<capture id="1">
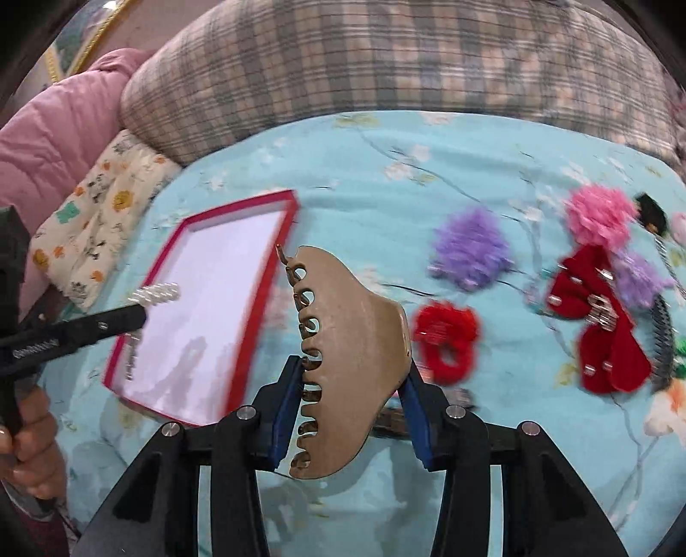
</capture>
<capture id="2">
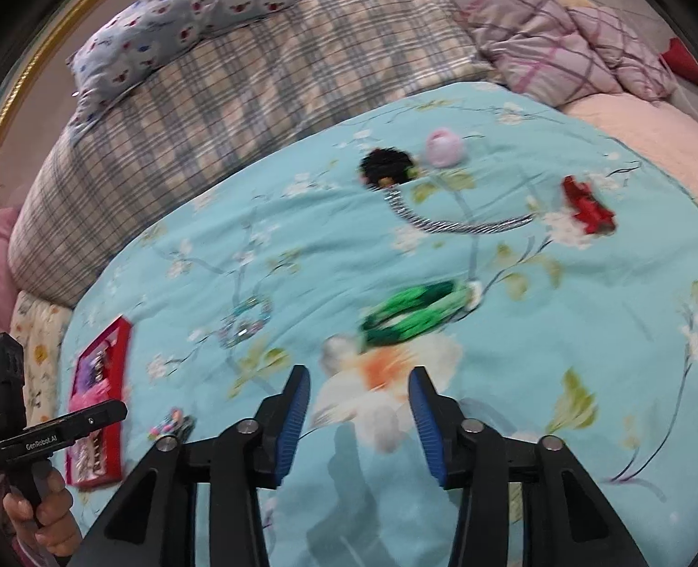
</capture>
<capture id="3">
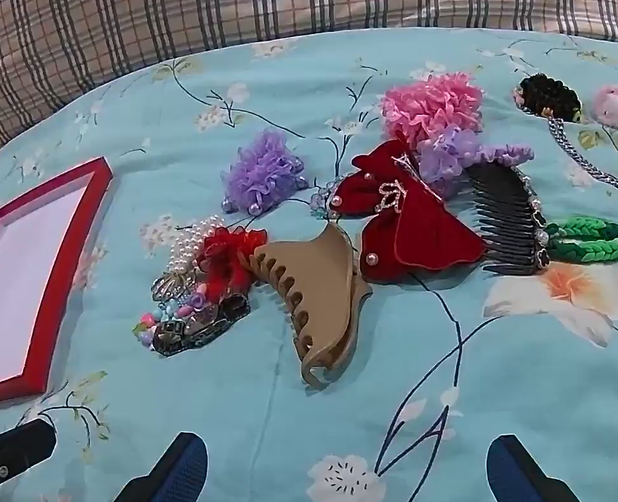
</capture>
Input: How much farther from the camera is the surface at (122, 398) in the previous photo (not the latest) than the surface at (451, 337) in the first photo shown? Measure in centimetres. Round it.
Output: 11 cm
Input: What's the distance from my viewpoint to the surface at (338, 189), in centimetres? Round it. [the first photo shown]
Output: 33 cm
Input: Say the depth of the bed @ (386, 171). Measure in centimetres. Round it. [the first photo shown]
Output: 32 cm
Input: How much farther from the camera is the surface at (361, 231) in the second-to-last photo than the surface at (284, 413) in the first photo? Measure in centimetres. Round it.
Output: 19 cm
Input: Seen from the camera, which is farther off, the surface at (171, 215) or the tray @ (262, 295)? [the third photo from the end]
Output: The surface at (171, 215)
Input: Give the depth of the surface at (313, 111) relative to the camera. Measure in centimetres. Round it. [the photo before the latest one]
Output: 47 cm
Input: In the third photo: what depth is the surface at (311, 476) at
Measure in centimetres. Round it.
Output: 15 cm
